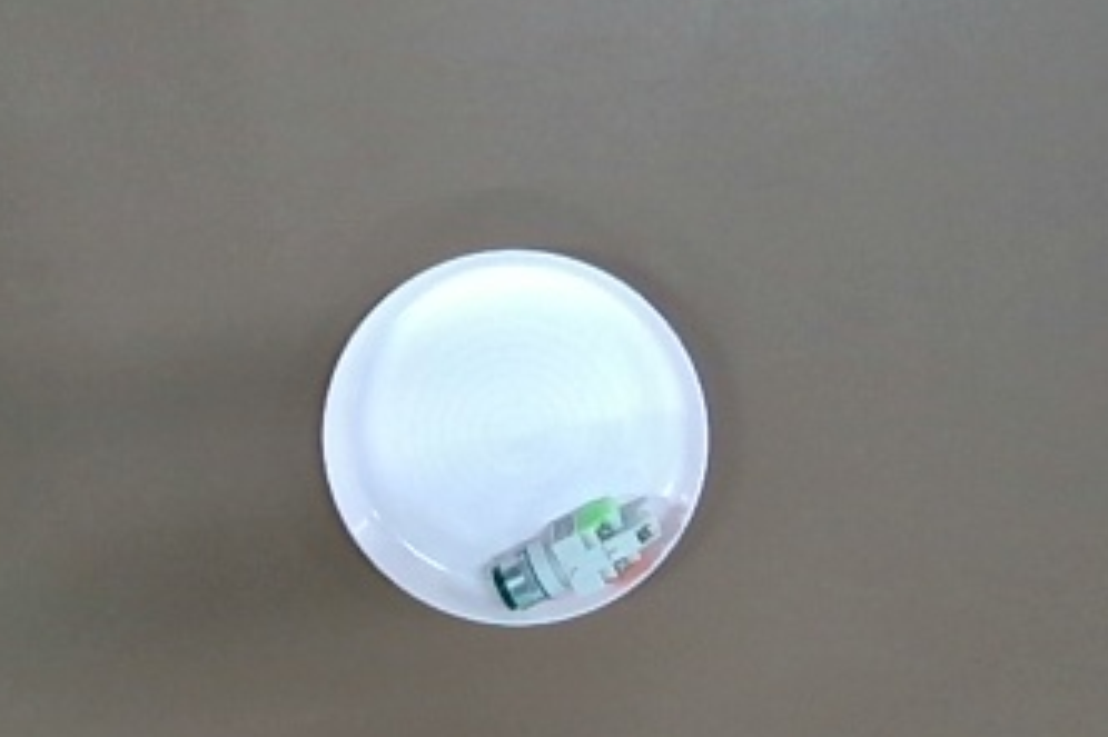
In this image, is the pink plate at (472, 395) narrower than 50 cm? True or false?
True.
